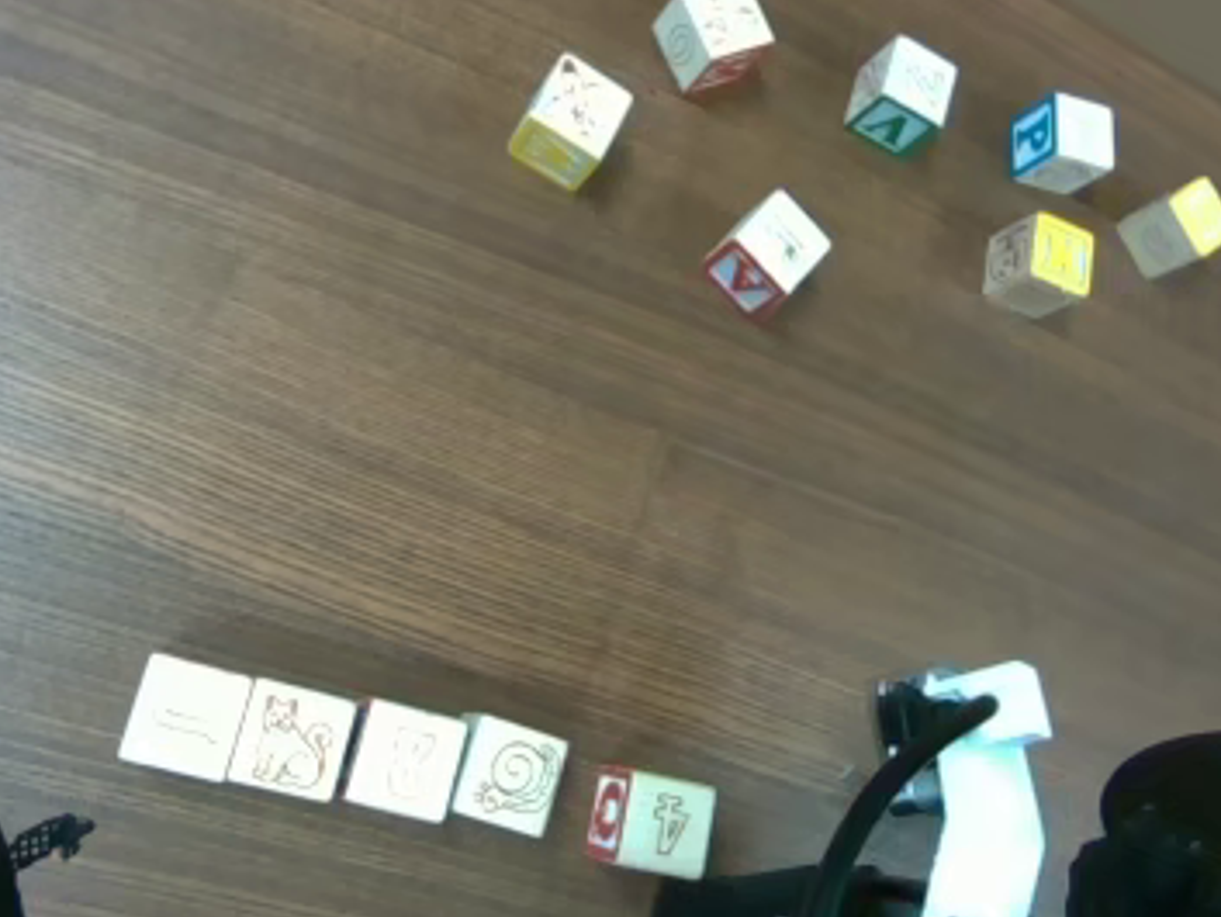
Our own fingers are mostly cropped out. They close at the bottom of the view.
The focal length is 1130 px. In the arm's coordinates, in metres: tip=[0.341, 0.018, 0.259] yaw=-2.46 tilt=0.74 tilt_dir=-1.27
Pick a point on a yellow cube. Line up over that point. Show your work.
Yellow cube: at (1039, 250)
Spot straight below the gripper: (289, 766)
Gap right in the picture ≈ 0.283 m
Gap up in the picture ≈ 0.201 m
Picture right, in the arm's axes = (cos(yaw), sin(yaw)) = (cos(-2.46), sin(-2.46)) = (-0.777, -0.630)
Picture up, in the arm's axes = (-sin(yaw), cos(yaw)) = (0.630, -0.777)
Move = gap right · picture right + gap up · picture up = 0.283 · (-0.777, -0.630) + 0.201 · (0.630, -0.777) = (-0.093, -0.334) m
New position = tip + move = (0.341, 0.018) + (-0.093, -0.334) = (0.248, -0.316) m
Distance to move = √((-0.093)² + (-0.334)²) = 0.347 m
Lined up before the move (within 0.02 m)? 0.347 ≥ 0.02, so no
